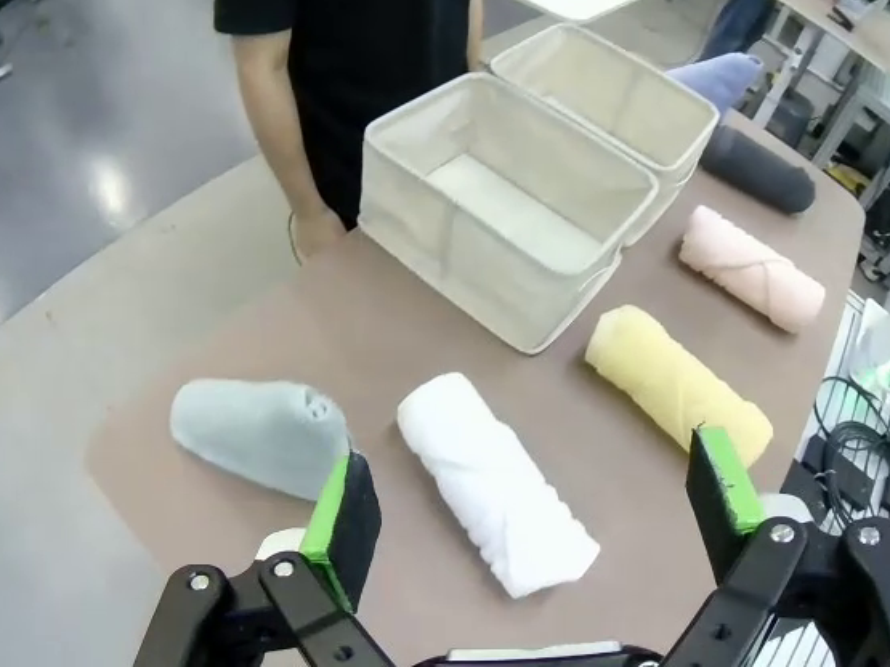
Would the yellow roll be in the half of this photo touching the neighbouring image if the neighbour went on the left? no
If you covered the half of the photo that does show the yellow roll, which half would stay visible, left or right? left
